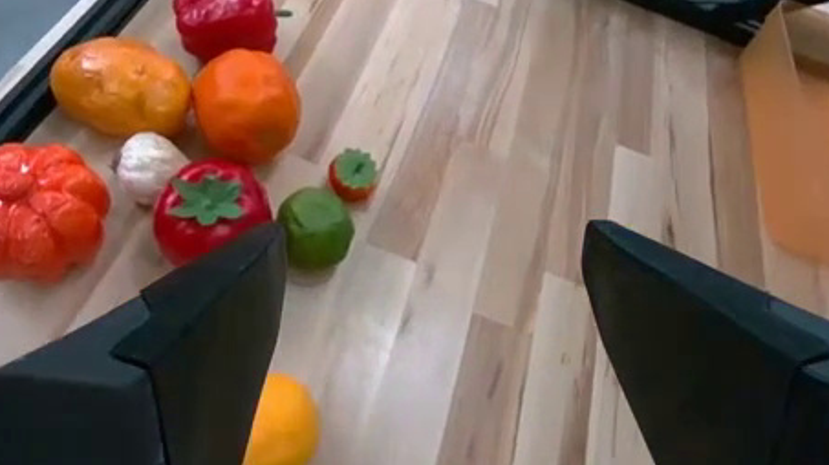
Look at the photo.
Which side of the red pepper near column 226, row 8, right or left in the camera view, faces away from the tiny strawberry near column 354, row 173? left
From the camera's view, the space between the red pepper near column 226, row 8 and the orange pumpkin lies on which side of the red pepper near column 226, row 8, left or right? left
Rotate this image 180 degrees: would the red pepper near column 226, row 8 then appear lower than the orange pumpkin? yes
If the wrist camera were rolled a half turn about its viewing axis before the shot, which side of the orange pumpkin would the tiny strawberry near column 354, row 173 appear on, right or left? left
